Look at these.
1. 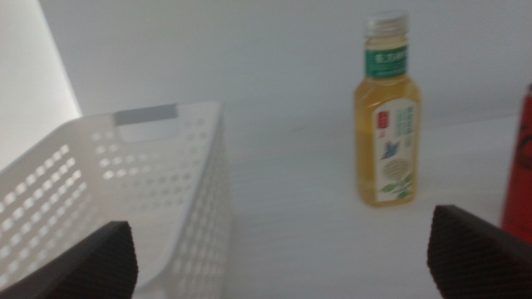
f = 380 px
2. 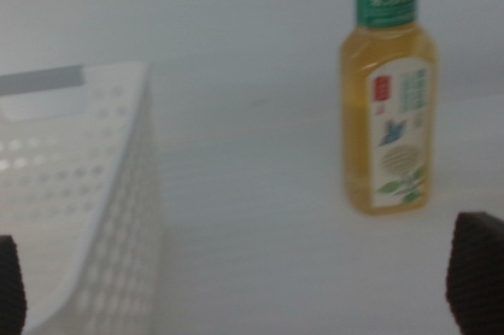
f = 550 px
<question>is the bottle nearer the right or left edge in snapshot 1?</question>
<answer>right</answer>
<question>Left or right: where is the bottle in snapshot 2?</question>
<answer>right</answer>
